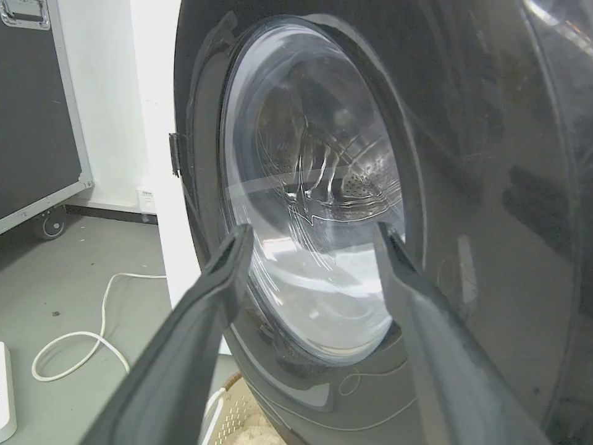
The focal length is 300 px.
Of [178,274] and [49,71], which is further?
[49,71]

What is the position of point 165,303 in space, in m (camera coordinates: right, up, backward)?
(-0.348, -0.216, -0.832)

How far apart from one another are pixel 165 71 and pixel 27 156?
792 millimetres

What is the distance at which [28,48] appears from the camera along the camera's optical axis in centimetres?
85.4

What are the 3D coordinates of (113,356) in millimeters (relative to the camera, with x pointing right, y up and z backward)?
(-398, -293, -687)

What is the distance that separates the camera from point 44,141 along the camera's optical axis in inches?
37.61

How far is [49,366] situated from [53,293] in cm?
26.9

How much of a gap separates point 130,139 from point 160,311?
619 millimetres

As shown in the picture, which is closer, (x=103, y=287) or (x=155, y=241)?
(x=103, y=287)

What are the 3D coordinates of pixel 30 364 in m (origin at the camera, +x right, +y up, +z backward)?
(-0.565, -0.301, -0.664)

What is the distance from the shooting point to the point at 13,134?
870 mm

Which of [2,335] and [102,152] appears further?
[102,152]

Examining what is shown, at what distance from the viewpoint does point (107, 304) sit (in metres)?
0.83

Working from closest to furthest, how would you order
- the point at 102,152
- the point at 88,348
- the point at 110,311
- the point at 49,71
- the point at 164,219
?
the point at 164,219 < the point at 88,348 < the point at 110,311 < the point at 49,71 < the point at 102,152

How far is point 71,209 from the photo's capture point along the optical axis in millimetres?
1242

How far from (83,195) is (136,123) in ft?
1.29

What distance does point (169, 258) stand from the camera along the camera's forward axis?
566mm

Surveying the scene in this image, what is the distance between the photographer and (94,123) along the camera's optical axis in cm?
106.1

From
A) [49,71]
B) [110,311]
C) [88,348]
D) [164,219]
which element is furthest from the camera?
[49,71]

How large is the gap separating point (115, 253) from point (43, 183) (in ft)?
1.00

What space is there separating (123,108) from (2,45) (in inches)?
12.54

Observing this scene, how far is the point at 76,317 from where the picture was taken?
0.79m

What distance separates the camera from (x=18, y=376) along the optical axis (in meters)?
0.64
